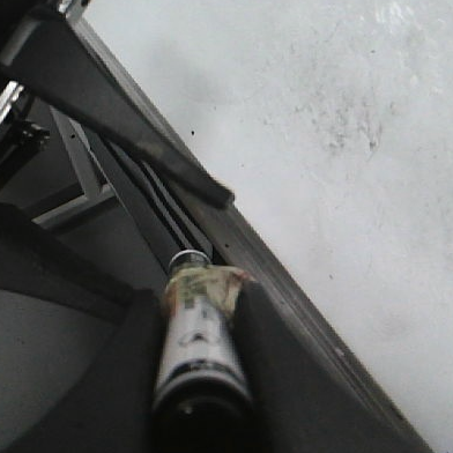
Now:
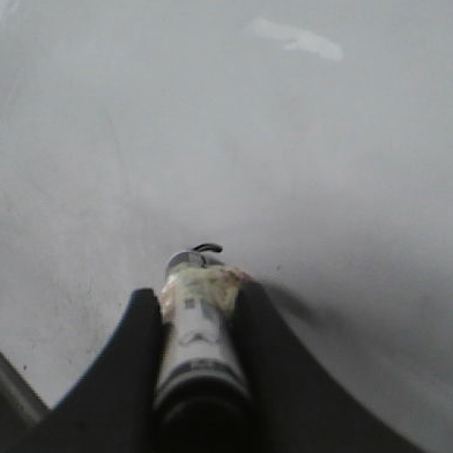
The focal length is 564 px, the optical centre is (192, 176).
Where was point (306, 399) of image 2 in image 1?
on the gripper
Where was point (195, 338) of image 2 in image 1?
moved
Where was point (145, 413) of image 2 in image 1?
on the gripper
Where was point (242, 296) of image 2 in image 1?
on the gripper
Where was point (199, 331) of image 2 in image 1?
moved
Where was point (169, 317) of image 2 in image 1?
on the gripper
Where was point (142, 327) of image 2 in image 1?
on the gripper
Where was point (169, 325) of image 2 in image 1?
on the gripper
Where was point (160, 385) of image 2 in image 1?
on the gripper
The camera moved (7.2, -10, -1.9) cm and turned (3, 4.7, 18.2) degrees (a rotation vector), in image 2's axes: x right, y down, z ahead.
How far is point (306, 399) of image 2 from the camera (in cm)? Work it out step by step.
Same point in image 1: it moves with the camera, so can't triangulate
Depth: about 7.3 cm
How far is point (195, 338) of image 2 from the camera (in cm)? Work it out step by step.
Same point in image 1: it moved, so can't triangulate
Depth: about 9.0 cm
